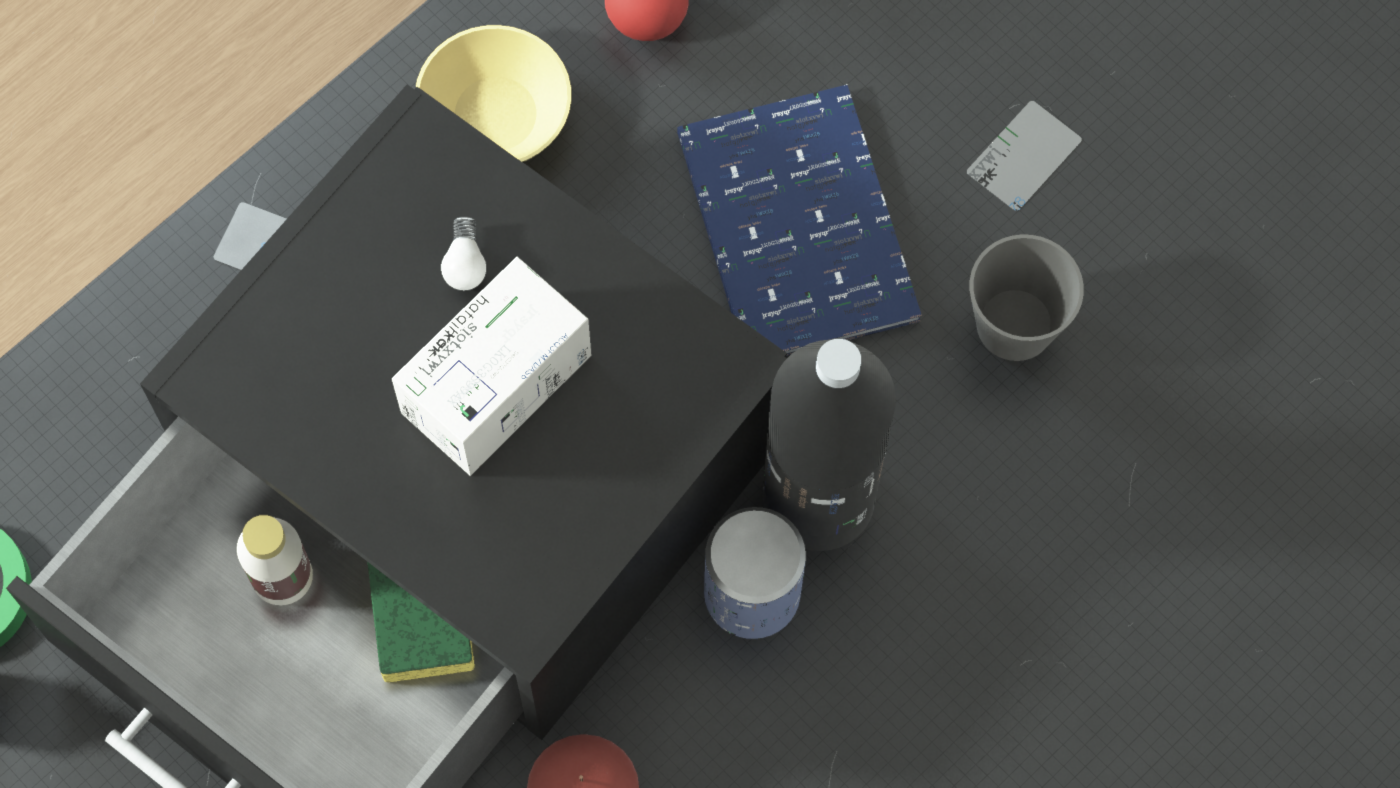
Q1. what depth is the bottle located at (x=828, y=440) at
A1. 2.03 m

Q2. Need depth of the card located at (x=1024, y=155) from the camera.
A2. 2.37 m

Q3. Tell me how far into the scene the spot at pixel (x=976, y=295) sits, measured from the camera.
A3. 2.27 m

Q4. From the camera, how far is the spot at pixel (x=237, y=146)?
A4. 3.26 m

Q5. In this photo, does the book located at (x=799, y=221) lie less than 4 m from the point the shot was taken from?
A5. yep

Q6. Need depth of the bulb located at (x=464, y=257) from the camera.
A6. 2.11 m

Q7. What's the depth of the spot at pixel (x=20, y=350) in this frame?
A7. 2.31 m

